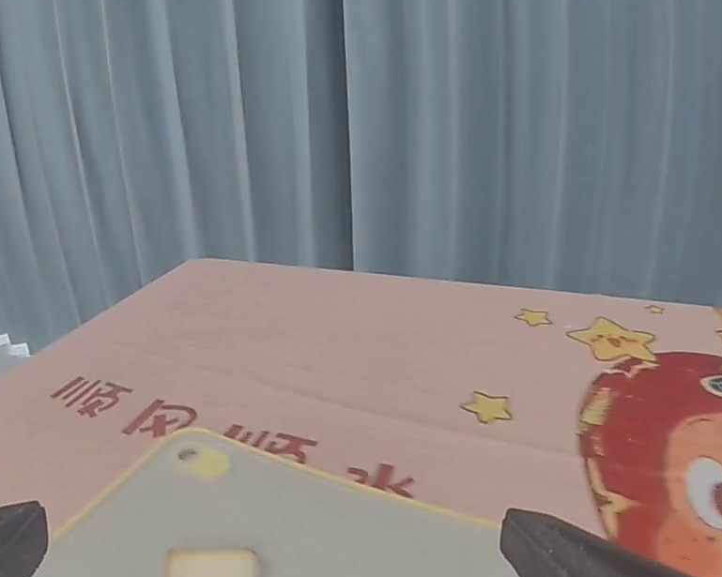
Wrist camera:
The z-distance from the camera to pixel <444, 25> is 35.2 in.
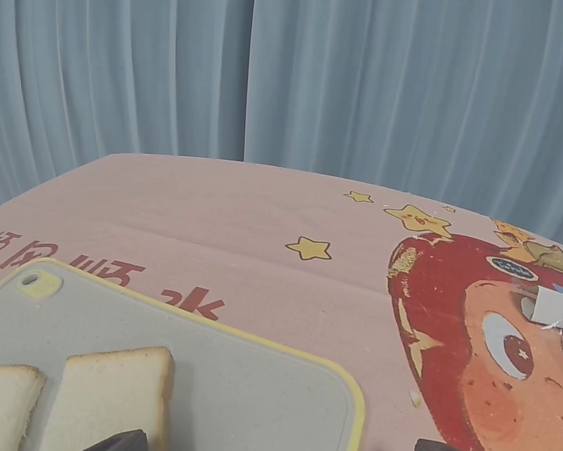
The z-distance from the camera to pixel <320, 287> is 7.3 in.
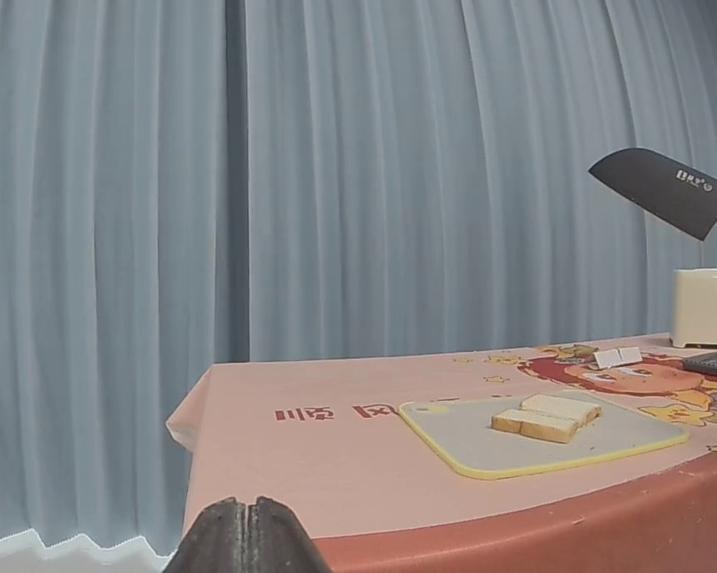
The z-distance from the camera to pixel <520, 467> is 13.3 in.
